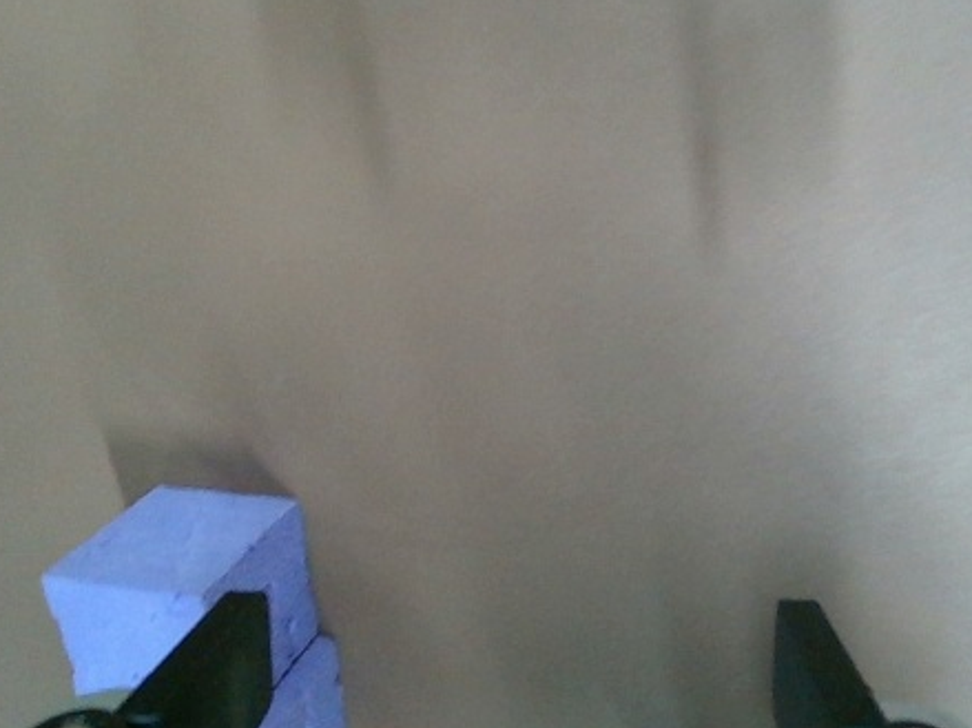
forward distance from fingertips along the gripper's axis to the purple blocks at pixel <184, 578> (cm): 11.4
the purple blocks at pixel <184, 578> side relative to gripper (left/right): left
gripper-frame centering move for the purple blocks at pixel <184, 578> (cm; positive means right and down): [-11.9, 3.3]
